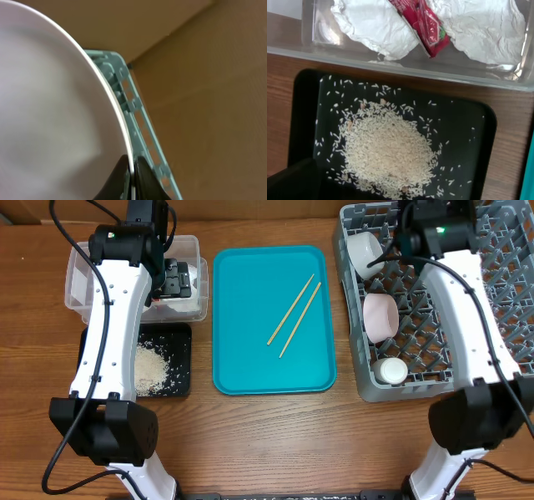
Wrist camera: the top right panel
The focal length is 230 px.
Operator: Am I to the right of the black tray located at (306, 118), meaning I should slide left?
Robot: yes
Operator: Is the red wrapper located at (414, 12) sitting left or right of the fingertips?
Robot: Going by the photo, left.
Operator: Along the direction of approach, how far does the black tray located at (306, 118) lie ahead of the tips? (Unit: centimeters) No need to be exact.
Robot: 21 centimeters in the pointing direction.
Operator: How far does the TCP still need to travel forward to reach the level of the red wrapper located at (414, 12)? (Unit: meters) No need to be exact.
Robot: About 0.21 meters, forward only.
